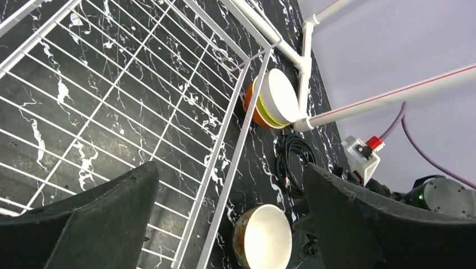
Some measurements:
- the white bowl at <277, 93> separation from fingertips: 32 centimeters
